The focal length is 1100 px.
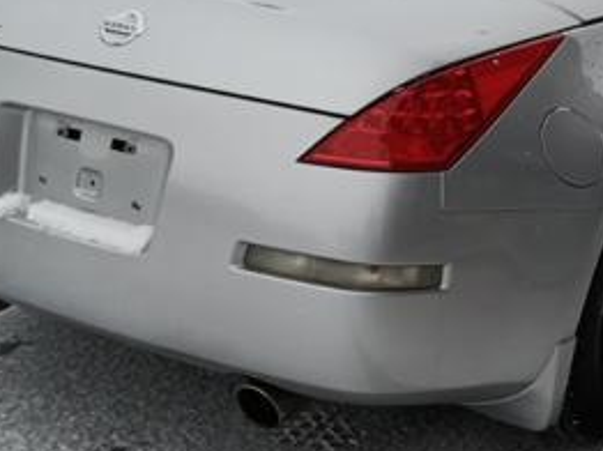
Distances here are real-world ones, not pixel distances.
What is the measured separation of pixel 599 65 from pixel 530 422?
2.65 feet

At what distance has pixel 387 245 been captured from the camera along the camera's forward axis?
2024 mm

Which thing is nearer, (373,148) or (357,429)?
(373,148)

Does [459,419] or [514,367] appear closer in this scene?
[514,367]

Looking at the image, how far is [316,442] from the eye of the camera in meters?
2.78

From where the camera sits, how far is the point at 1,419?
9.47 feet

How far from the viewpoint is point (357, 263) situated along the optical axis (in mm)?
2035

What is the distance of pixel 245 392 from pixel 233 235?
338mm

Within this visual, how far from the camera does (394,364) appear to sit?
2124mm

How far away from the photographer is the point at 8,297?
2.56m

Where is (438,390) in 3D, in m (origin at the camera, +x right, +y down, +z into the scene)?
(0.28, 0.33, 2.21)

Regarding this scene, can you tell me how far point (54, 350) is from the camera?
324 cm

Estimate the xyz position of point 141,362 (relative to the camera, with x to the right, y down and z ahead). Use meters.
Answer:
(-0.43, 0.37, 3.15)

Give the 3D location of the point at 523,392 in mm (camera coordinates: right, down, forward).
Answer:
(479, 361, 2359)

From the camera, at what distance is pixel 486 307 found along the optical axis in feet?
7.18

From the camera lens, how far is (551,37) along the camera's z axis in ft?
7.44

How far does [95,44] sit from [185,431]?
1.01 metres

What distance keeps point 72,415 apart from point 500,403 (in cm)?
111

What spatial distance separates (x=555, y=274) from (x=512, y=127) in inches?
14.0

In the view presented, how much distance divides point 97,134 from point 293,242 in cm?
52

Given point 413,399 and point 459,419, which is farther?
point 459,419
